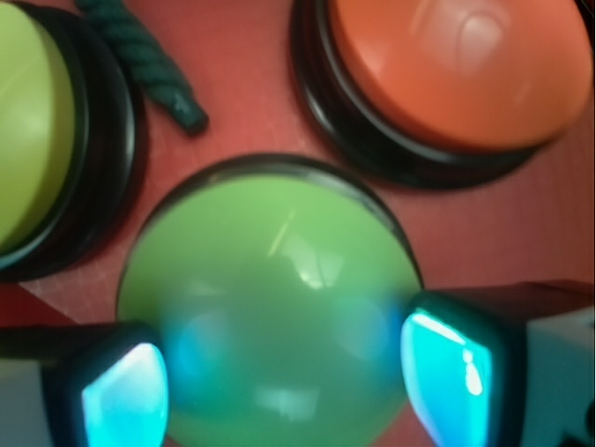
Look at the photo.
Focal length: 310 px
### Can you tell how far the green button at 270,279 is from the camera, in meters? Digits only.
0.064

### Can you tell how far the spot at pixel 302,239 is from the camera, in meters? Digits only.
0.064

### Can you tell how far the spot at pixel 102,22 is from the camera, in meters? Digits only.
0.081

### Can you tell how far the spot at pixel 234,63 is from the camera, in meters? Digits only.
0.093

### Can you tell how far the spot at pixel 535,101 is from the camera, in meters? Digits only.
0.065

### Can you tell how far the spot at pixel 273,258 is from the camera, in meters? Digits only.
0.064

